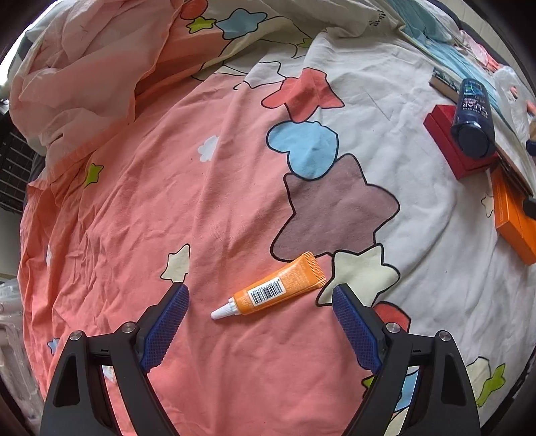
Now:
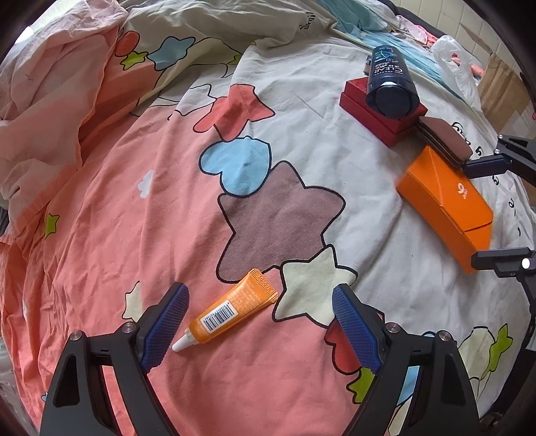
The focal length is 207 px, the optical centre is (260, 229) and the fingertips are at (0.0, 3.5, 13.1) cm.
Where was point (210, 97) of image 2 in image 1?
[280, 75]
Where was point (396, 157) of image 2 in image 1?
[450, 176]
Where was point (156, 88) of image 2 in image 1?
[222, 56]
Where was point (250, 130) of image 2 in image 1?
[319, 116]
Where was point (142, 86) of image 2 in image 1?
[208, 51]
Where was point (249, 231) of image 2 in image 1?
[309, 214]
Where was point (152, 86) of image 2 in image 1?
[218, 54]
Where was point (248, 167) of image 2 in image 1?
[316, 152]
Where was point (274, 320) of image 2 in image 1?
[316, 304]
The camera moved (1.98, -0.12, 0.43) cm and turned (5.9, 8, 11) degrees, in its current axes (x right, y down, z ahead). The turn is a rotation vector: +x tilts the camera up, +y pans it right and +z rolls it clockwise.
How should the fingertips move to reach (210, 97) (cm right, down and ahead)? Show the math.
Same point in image 1: (280, 75)
Lens distortion: too large to triangulate
Estimated depth ≈ 19.1 cm
Right of the camera ≈ -5.5 cm
Down from the camera ≈ -14.7 cm
From the fingertips = (right, down, depth) - fingertips = (-5.5, -14.7, 19.1) - (0.0, 3.5, 13.1) = (-5.5, -18.2, 6.0) cm
Between the fingers? no
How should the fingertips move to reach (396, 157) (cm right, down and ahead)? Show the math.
Same point in image 1: (450, 176)
Lens distortion: too large to triangulate
Estimated depth ≈ 14.7 cm
Right of the camera ≈ 12.2 cm
Down from the camera ≈ -6.4 cm
From the fingertips = (right, down, depth) - fingertips = (12.2, -6.4, 14.7) - (0.0, 3.5, 13.1) = (12.2, -9.9, 1.6) cm
Between the fingers? no
